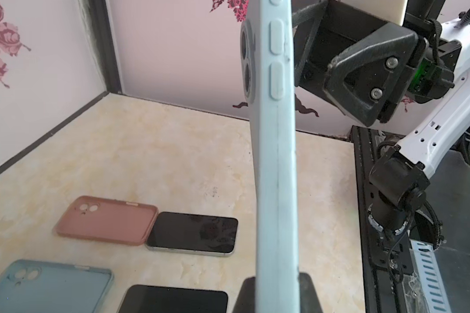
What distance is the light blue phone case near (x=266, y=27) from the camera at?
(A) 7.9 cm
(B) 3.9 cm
A
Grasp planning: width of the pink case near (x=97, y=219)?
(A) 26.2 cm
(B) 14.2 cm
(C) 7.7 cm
C
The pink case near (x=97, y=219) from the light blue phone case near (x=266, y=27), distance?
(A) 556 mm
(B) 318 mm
A
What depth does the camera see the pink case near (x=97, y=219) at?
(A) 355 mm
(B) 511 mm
B
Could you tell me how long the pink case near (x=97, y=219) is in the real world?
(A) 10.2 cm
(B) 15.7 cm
B
